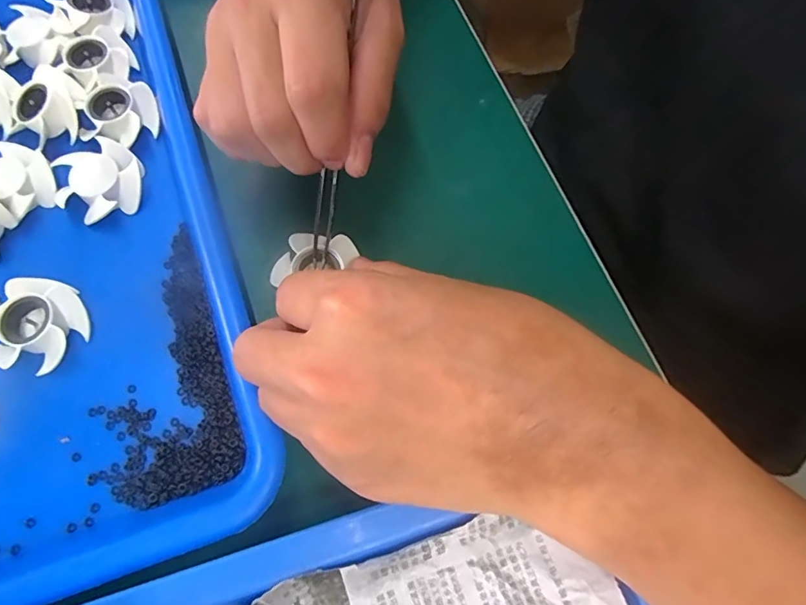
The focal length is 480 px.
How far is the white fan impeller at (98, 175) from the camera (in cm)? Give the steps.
Edges: (51, 166), (143, 166)
Actual span: about 4.8 cm
Span in pixels = 143 - 51 = 92 px
Depth = focal length * actual span / span in pixels = 480 * 4.8 / 92 = 25.0 cm
